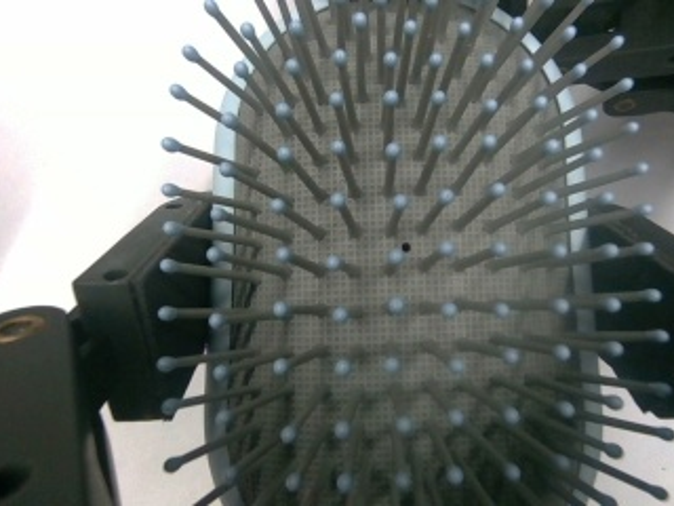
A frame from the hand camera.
- Depth of the pale blue hairbrush located at [399, 275] from the viewer, in cm? Number only.
= 9
- Depth of pixel [41, 319] from the viewer, in cm? Number only.
= 7
- Depth of pixel [407, 108] from the viewer, in cm? Number only.
= 9
- Depth of pixel [243, 458] from the viewer, in cm? Number only.
= 9
- Depth of pixel [167, 161] from the viewer, in cm? Number only.
= 15
- Depth of pixel [538, 469] from the viewer, in cm? Number only.
= 8
